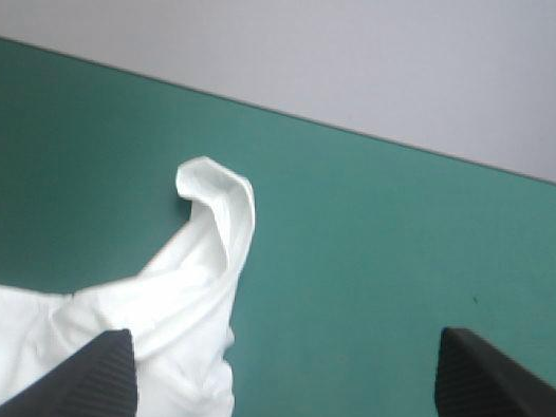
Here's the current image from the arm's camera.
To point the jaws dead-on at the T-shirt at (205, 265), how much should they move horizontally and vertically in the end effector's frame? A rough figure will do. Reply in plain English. In the gripper's frame, pointing the fingers straight at the T-shirt at (205, 265) calls for a shift of 5 centimetres to the left and 6 centimetres down.
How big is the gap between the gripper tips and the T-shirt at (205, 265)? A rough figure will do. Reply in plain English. The Euclidean distance from the gripper fingertips to the T-shirt at (205, 265) is 21 centimetres.
